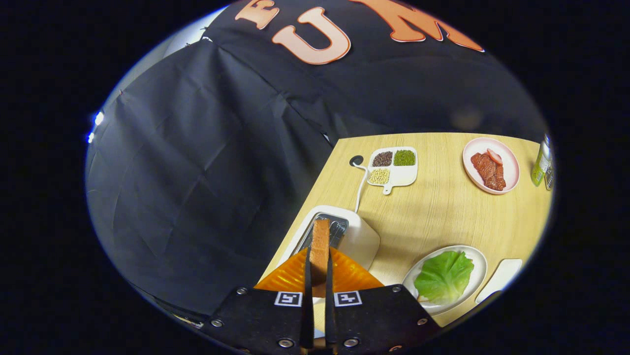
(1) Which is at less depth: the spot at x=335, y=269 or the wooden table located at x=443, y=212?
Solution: the spot at x=335, y=269
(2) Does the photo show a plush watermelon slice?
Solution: no
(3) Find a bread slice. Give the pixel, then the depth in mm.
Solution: x=320, y=248, 131 millimetres
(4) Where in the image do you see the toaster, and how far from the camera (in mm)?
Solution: x=344, y=239, 242 millimetres
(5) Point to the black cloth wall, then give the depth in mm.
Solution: x=196, y=172, 666 millimetres
